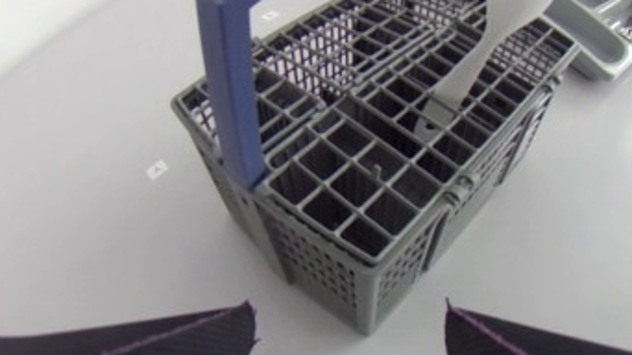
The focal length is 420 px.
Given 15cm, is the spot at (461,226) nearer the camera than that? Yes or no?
No
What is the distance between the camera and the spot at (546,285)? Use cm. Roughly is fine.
26cm
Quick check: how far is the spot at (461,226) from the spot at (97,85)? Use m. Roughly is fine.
0.41m
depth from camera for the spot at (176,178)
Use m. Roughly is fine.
0.34m
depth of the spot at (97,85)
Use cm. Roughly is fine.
43cm
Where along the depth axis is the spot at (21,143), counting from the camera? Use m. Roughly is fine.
0.40m
